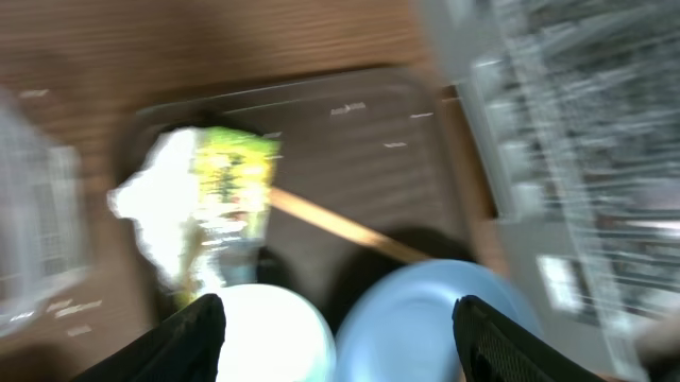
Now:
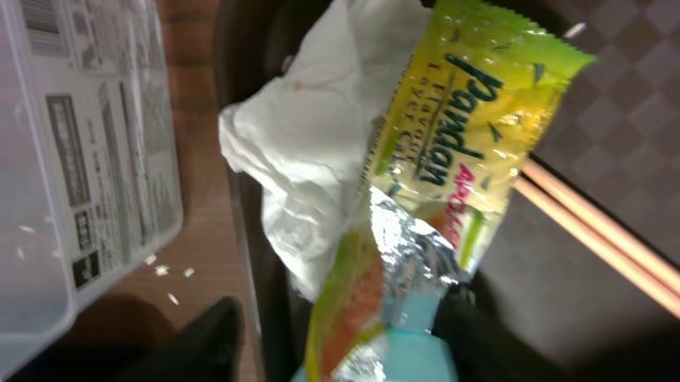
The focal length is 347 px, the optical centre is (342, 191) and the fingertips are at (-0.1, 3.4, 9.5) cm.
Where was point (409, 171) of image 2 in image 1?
[214, 199]
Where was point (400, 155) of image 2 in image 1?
[209, 193]
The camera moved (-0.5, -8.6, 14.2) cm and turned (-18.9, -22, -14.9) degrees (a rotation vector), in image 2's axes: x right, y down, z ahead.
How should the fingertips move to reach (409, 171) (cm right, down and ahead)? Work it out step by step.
In image 1: (214, 199)
Lens distortion: small
Without the rotation = (214, 199) rotated by (18.9, 22, 14.9) degrees = (367, 68)
Shift in y = 68 - 171 = -103 px
Pixels from centre = 68 - 191 = -123 px
Depth = (focal length * move down - pixels from centre * move ahead) / shift = (347 * (-8.6) - (-123) * 14.2) / (-103) = (-2984.2 - (-1746.6)) / (-103) = -1237.6 / (-103) = 12.0 cm
Right of the camera = (x - centre x) * depth / focal length = (409 - 342) * 12.0 / 347 = 2.3 cm
Down from the camera = (y - centre y) * depth / focal length = (171 - 191) * 12.0 / 347 = -0.7 cm
Offset = (right, down, depth) - fingertips = (2.3, -0.7, 12.0) - (-0.1, 3.4, 9.5) = (2.4, -4.1, 2.5) cm
Between the fingers? no
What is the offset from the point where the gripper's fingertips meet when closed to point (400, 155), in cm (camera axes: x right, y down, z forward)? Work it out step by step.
In image 1: (209, 193)
Lens distortion: small
Without the rotation = (209, 193) rotated by (18.9, 22, 14.9) degrees = (363, 60)
Shift in y = 60 - 155 = -95 px
Pixels from centre = 60 - 191 = -131 px
Depth = (focal length * move down - pixels from centre * move ahead) / shift = (347 * (-8.6) - (-131) * 14.2) / (-95) = (-2984.2 - (-1860.2)) / (-95) = -1124 / (-95) = 11.8 cm
Right of the camera = (x - centre x) * depth / focal length = (400 - 342) * 11.8 / 347 = 2.0 cm
Down from the camera = (y - centre y) * depth / focal length = (155 - 191) * 11.8 / 347 = -1.2 cm
Offset = (right, down, depth) - fingertips = (2.0, -1.2, 11.8) - (-0.1, 3.4, 9.5) = (2.1, -4.6, 2.3) cm
Between the fingers? no
